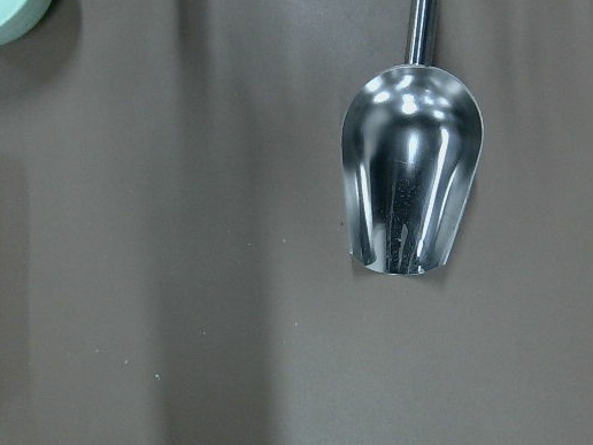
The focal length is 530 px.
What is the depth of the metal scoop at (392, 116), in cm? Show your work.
True size: about 9.1 cm
Endpoints: (345, 116), (480, 116)
Size in the image = 480 - 345 = 135 px
Distance = focal length * true size / size in the image = 530 * 9.1 / 135 = 35.7 cm
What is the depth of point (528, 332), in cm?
38.8
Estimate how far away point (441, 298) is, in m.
0.393
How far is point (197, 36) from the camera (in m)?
0.412
